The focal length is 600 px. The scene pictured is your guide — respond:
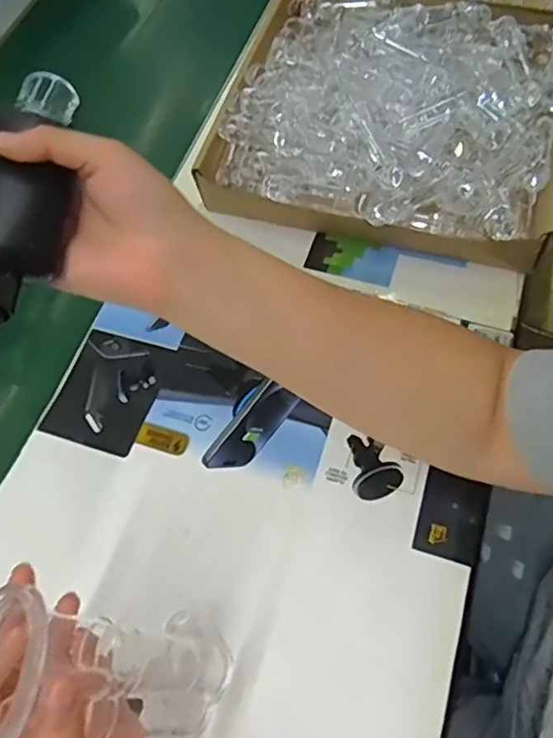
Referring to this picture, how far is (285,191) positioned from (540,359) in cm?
24.8

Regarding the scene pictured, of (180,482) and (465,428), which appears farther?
(180,482)

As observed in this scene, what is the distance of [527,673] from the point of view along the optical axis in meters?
0.429

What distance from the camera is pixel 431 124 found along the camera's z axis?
0.486 m

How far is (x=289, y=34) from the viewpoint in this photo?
0.590 meters

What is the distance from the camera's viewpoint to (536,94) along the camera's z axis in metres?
0.498

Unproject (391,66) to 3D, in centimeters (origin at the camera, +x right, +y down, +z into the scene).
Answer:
(9.8, -25.8, 48.5)

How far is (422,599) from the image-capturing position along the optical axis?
1.304 ft

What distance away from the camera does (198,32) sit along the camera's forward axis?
0.957 meters

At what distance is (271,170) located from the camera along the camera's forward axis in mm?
496

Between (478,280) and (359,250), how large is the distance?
0.105 meters

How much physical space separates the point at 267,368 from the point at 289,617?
0.559ft

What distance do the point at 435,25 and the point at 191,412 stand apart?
16.77 inches

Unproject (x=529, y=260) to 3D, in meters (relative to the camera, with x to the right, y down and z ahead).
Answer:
(0.203, -0.087, 0.464)

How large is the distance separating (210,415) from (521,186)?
1.054 feet

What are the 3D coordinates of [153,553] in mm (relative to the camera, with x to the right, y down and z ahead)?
(-83, 124, 429)

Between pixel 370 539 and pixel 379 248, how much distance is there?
0.796 ft

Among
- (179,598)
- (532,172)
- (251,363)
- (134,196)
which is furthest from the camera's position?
(532,172)

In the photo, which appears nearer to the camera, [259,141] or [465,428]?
[465,428]

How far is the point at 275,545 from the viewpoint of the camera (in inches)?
16.74

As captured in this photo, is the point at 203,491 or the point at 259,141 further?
the point at 259,141

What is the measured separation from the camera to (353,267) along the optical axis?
1.683 ft

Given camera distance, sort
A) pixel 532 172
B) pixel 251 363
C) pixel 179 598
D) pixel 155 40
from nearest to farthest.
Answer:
1. pixel 251 363
2. pixel 179 598
3. pixel 532 172
4. pixel 155 40
